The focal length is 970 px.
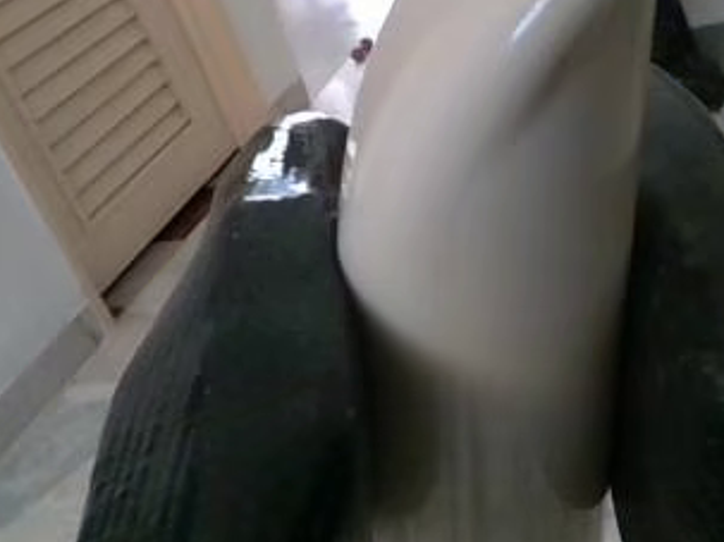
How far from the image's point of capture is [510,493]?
76 mm

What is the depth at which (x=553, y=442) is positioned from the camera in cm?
7.3

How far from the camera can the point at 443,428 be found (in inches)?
2.82

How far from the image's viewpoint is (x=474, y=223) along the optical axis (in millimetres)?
60

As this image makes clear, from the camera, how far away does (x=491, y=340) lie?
0.065 metres

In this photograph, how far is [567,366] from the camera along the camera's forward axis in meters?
0.068
